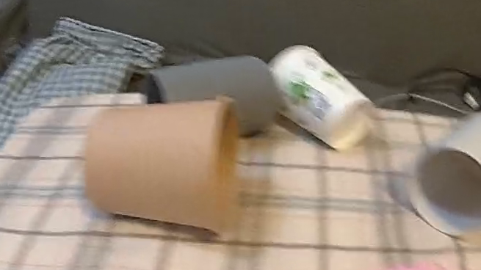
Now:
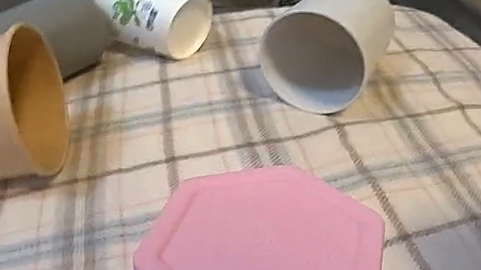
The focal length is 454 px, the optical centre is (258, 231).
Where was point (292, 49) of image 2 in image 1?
[437, 173]
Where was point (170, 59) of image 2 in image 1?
[328, 147]
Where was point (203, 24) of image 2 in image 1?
[362, 123]
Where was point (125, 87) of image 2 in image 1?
[287, 164]
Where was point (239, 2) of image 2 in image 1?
[374, 79]
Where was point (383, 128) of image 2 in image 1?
out of view
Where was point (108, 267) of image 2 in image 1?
out of view
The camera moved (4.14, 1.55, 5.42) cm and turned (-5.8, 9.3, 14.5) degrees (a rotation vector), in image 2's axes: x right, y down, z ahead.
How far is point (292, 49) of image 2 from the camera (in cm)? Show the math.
In image 1: (437, 173)
Lens distortion: too large to triangulate
Depth ≈ 27.6 cm
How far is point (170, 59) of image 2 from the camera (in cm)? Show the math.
In image 1: (328, 147)
Lens distortion: too large to triangulate
Depth ≈ 33.6 cm
